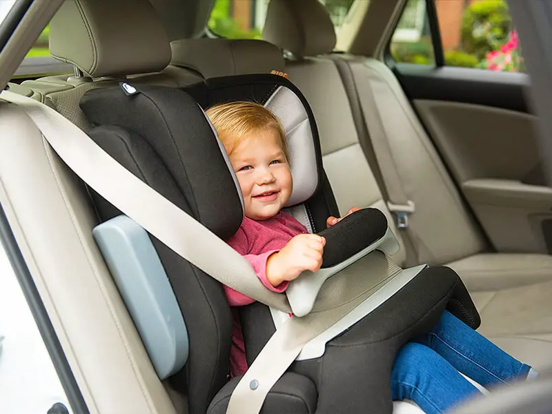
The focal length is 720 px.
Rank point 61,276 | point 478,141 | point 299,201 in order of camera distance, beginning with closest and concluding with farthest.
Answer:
point 61,276 < point 299,201 < point 478,141

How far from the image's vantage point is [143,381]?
1275 mm

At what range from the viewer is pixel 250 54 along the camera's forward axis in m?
2.06

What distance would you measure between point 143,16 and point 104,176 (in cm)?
49

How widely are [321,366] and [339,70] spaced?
1.58 m

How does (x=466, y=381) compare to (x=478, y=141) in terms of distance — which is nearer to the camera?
(x=466, y=381)

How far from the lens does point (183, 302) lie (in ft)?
4.29

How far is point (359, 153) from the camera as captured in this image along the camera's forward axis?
255 centimetres

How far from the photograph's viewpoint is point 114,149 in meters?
1.32

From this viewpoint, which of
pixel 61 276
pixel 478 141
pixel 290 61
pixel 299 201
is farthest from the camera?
pixel 478 141

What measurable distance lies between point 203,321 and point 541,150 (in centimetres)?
66

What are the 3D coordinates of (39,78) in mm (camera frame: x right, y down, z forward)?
(-566, -308, 1734)

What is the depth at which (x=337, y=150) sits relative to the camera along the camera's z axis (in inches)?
95.6

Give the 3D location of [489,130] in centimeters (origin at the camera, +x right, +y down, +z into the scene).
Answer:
(83, -30, 282)

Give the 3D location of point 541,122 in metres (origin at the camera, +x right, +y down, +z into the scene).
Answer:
(0.31, -0.10, 0.85)

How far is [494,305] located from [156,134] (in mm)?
1397

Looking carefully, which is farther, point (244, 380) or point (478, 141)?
point (478, 141)

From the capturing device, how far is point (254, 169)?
1.56 meters

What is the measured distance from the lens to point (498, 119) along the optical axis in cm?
281

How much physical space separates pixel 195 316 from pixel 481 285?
4.68ft

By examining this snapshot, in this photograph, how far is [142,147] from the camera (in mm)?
1322

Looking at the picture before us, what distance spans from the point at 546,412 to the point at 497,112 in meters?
2.11

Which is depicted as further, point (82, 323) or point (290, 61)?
point (290, 61)
